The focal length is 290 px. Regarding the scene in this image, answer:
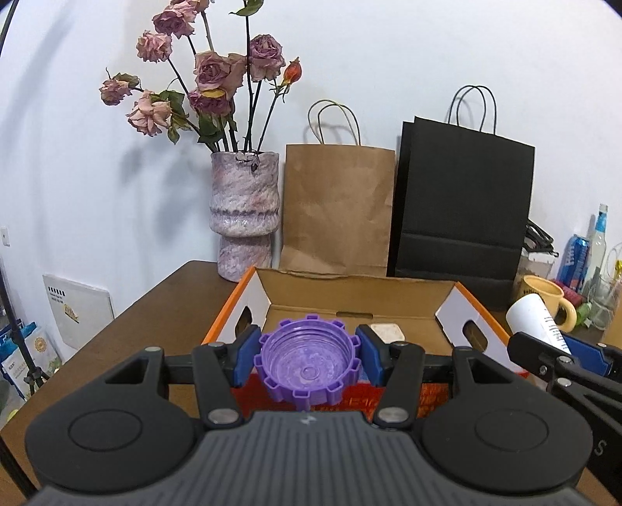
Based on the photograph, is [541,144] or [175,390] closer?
[175,390]

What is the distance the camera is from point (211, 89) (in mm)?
340

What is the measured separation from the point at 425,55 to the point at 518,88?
0.234 meters

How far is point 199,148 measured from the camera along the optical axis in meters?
0.582

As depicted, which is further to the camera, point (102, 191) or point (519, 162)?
point (102, 191)

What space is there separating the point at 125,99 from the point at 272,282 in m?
0.622

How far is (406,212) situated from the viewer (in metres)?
0.464

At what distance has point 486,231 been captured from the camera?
1.481ft

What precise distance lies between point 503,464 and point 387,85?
0.608m

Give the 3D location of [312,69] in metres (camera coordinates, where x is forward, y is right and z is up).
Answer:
(0.497, 0.007, 0.385)

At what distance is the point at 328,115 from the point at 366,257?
0.290m

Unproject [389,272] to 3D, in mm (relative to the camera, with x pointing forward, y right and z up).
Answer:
(571, 161, -26)

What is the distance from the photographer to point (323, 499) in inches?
1.42

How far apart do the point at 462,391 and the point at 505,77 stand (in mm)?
690

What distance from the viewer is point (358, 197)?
511mm

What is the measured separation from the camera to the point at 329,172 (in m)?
0.514

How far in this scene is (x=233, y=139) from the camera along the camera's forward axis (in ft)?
1.454

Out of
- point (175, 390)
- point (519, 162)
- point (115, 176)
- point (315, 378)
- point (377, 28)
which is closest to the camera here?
point (315, 378)

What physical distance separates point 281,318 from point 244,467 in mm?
391

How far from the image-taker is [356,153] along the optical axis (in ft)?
1.624

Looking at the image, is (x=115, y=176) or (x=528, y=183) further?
(x=115, y=176)

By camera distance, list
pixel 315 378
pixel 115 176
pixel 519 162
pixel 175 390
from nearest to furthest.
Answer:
pixel 315 378
pixel 175 390
pixel 519 162
pixel 115 176

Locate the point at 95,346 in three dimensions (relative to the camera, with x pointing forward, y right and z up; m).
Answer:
(0.308, -0.295, -0.119)
